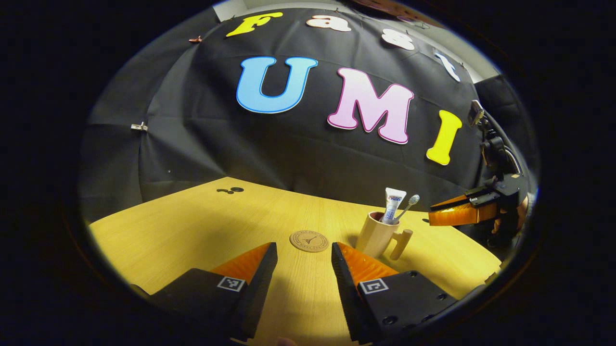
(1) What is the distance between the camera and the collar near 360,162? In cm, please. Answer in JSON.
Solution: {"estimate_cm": null}
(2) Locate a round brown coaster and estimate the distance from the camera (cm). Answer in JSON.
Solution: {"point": [309, 240], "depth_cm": 33.0}
